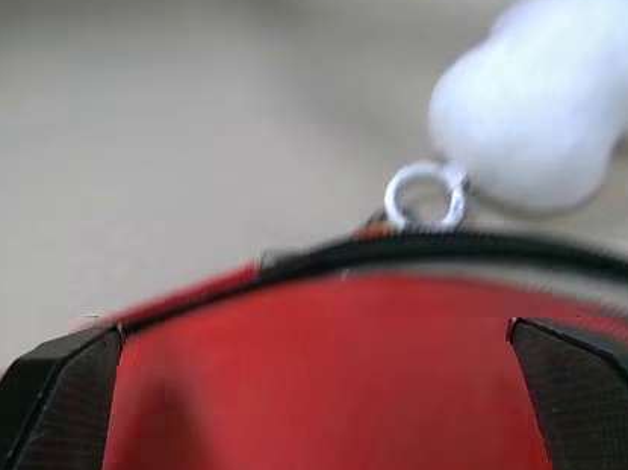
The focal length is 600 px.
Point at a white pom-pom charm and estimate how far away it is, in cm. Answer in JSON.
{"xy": [583, 67], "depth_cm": 14.4}
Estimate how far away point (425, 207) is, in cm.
16.1
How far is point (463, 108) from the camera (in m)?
0.152
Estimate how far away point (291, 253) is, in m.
0.151
